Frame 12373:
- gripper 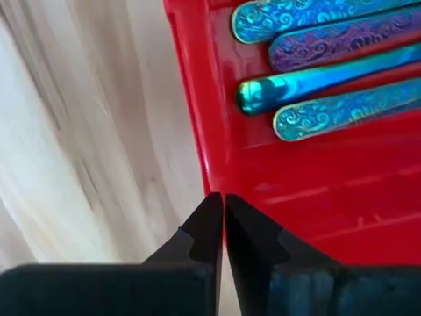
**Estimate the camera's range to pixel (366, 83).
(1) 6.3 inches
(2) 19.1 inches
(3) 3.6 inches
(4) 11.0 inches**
(1) 6.3 inches

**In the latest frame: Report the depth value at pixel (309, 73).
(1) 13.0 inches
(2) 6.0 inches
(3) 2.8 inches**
(2) 6.0 inches

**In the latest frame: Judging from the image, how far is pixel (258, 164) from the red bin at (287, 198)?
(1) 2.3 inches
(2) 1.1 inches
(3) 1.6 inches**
(2) 1.1 inches

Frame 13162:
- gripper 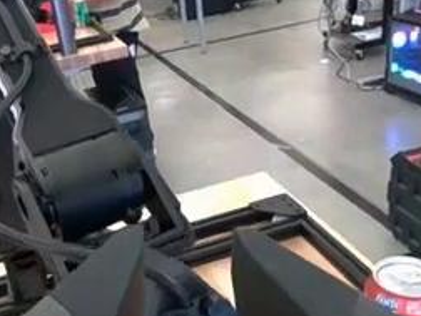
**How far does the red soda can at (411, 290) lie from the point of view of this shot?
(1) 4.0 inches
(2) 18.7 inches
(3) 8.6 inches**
(2) 18.7 inches

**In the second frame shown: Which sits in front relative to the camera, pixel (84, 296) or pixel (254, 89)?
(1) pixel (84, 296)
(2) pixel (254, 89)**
(1) pixel (84, 296)

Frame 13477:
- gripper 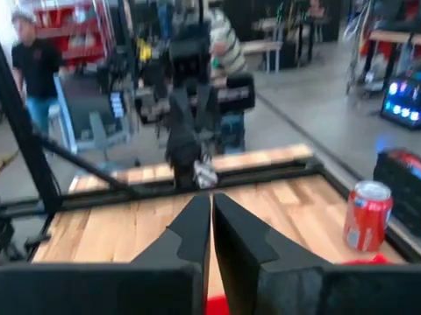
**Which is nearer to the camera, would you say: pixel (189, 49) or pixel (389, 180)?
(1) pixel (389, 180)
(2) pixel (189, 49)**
(2) pixel (189, 49)

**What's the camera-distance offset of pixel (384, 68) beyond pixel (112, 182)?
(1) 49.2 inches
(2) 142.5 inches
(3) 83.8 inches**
(2) 142.5 inches

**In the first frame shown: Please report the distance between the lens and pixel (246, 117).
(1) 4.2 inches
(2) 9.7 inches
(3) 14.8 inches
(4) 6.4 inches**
(4) 6.4 inches

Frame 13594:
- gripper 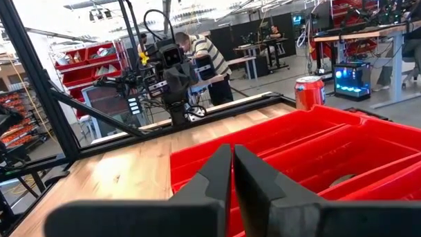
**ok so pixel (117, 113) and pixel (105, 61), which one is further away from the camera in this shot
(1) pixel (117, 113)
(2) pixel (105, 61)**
(2) pixel (105, 61)

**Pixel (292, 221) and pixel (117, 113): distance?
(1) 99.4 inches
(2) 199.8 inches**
(1) 99.4 inches

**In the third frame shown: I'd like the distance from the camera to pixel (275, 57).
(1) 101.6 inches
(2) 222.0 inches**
(2) 222.0 inches

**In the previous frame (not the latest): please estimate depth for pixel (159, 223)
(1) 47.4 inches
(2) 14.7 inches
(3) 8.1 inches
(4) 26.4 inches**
(4) 26.4 inches

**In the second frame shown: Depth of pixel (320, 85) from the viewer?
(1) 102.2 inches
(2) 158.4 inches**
(2) 158.4 inches

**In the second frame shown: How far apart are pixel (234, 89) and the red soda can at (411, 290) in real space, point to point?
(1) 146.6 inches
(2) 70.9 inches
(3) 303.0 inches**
(1) 146.6 inches

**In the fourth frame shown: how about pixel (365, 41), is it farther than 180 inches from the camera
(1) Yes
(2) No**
(2) No

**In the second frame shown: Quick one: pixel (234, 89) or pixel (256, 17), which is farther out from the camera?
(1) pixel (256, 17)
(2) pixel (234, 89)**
(1) pixel (256, 17)

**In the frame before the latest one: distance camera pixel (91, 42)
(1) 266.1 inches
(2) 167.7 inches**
(2) 167.7 inches

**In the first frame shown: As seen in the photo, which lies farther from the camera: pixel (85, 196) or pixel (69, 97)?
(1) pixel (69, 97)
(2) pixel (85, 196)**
(2) pixel (85, 196)

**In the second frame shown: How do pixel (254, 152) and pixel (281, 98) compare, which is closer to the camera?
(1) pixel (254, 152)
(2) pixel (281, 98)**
(1) pixel (254, 152)

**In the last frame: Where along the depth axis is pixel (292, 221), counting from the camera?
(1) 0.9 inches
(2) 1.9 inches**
(2) 1.9 inches

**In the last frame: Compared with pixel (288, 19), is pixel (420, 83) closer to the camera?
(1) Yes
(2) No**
(1) Yes

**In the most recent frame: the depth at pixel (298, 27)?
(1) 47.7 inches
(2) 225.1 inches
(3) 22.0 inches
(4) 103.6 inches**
(2) 225.1 inches

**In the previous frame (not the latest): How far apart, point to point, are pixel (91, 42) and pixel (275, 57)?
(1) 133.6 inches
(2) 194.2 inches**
(1) 133.6 inches

